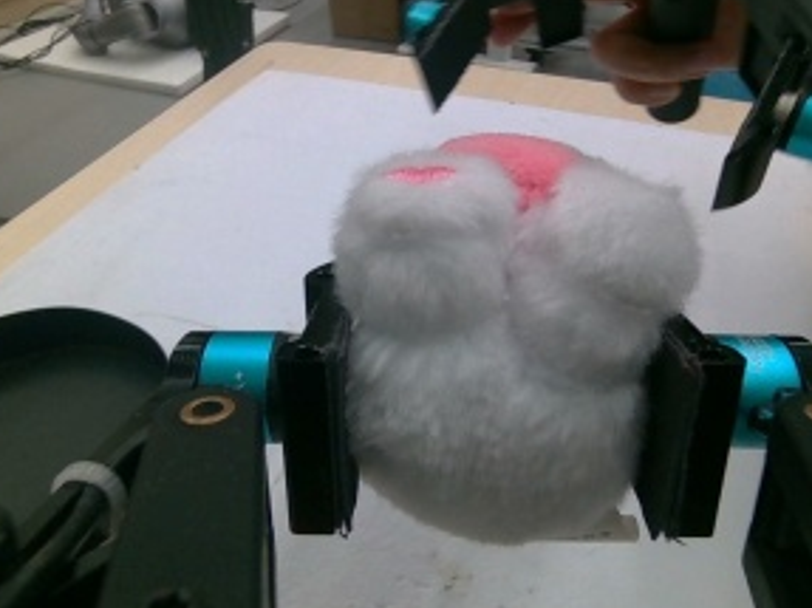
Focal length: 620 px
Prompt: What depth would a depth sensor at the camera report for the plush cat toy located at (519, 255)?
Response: 81 millimetres

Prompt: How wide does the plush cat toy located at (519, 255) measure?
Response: 42 millimetres

